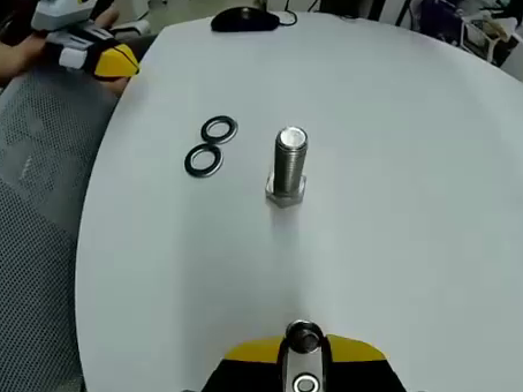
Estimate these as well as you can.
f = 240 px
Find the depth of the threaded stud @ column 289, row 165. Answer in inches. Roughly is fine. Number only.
6
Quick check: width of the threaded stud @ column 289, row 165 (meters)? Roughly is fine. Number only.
0.02
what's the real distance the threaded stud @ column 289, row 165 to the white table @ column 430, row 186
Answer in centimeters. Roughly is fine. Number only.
15
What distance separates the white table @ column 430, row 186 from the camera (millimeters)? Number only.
211
